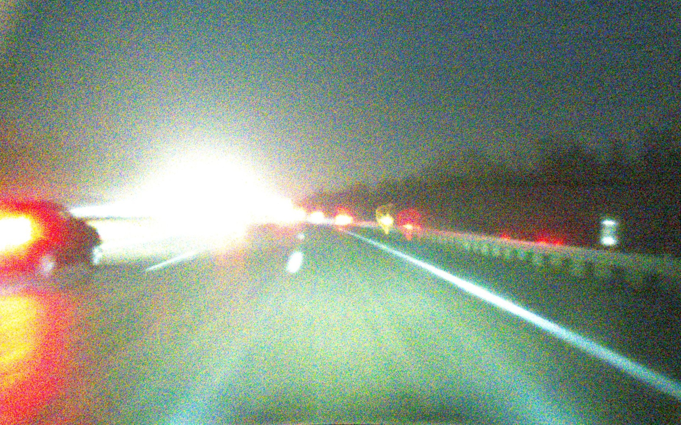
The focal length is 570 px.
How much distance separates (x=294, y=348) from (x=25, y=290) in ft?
22.3

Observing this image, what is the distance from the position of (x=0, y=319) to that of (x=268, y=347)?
4241 mm

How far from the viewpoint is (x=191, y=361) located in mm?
5885

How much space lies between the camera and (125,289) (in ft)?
36.6

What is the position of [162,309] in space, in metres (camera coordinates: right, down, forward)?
(-2.84, 1.49, 8.85)

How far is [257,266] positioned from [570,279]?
26.2 feet

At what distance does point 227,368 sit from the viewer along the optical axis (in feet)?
19.0

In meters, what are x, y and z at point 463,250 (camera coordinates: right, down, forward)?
(5.09, 1.70, 24.94)

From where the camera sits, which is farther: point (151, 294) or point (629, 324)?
point (151, 294)

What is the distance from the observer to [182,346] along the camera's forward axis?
6561 millimetres

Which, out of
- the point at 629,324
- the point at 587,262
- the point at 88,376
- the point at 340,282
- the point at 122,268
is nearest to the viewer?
the point at 88,376

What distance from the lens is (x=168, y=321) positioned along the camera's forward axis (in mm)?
7967

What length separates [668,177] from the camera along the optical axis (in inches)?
2087

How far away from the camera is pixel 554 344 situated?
6.79 m

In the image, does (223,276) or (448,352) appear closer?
(448,352)

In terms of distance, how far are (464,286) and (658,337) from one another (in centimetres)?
501

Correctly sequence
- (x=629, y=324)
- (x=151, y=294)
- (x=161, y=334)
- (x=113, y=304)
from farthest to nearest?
(x=151, y=294), (x=113, y=304), (x=629, y=324), (x=161, y=334)

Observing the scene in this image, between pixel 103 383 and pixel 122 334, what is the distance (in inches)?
77.9

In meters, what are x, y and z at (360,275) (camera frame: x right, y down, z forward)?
(0.35, 1.51, 13.52)

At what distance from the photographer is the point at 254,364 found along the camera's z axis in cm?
585

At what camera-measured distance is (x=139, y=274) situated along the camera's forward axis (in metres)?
13.6

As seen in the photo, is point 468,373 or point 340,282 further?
point 340,282

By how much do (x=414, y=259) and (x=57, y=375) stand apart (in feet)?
47.6
